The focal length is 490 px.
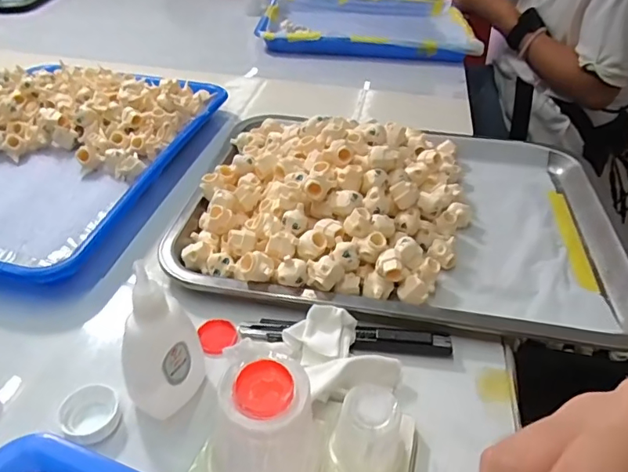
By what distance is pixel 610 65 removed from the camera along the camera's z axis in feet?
2.581

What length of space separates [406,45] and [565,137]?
1.423ft

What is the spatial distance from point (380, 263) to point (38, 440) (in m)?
0.218

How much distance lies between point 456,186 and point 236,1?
2.123ft

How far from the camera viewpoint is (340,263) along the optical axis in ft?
1.107

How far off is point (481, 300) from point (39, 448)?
285 millimetres

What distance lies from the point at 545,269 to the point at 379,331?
15.5cm

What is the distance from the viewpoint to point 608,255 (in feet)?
1.271

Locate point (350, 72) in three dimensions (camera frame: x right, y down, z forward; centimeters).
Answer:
(5.5, -24.5, 73.9)

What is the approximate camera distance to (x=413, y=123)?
0.679 meters

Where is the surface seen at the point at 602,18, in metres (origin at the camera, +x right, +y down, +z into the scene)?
(0.453, -0.341, 0.772)

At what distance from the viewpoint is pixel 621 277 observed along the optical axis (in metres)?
0.366

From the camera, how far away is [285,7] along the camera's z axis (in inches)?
33.36

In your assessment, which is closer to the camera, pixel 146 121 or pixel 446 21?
pixel 146 121

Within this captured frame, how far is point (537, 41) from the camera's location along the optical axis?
855 millimetres

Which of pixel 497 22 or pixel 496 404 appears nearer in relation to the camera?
pixel 496 404

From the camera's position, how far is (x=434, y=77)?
719mm

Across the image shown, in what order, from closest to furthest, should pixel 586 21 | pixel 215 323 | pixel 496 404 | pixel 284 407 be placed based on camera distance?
pixel 284 407, pixel 496 404, pixel 215 323, pixel 586 21

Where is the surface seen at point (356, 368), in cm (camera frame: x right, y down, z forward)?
(2.5, 7.6, 28.3)

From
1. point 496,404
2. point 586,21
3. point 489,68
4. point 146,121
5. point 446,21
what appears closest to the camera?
point 496,404

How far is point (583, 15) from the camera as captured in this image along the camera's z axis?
806 millimetres

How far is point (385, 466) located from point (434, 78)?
0.601 m

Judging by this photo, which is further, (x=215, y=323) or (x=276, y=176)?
(x=276, y=176)
